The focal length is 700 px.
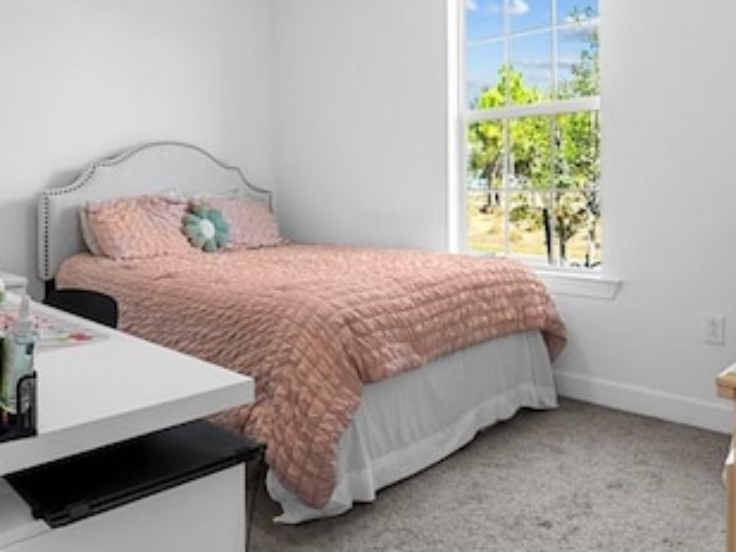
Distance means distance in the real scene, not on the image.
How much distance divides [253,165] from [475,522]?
3.00 metres

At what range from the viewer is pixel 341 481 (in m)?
2.31

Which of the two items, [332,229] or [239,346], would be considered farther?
[332,229]

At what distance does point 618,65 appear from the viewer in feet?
10.2

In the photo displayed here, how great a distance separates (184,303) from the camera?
268 cm

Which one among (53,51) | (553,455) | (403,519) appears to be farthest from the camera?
(53,51)

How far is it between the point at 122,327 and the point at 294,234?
1.82 metres

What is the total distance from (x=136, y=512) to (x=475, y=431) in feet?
6.41

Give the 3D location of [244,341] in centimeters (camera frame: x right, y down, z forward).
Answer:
(-43, 21, 239)

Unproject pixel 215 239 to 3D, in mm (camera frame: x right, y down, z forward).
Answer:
(-872, -223, 3899)

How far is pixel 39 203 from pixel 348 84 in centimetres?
191

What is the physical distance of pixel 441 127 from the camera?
149 inches

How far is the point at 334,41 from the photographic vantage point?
422cm

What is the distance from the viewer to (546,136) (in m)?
3.53

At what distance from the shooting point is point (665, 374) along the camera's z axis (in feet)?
10.3

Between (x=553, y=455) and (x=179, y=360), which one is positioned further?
(x=553, y=455)

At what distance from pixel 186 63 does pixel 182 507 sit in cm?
351

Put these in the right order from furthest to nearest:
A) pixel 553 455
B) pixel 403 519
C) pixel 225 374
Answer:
pixel 553 455 → pixel 403 519 → pixel 225 374

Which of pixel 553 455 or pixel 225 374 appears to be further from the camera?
pixel 553 455

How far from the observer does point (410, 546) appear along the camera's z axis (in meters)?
2.14

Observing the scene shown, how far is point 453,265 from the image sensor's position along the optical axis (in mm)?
3114

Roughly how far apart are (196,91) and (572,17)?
2.27m

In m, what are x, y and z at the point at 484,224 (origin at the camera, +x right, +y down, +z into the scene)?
(0.62, -0.30, 3.80)
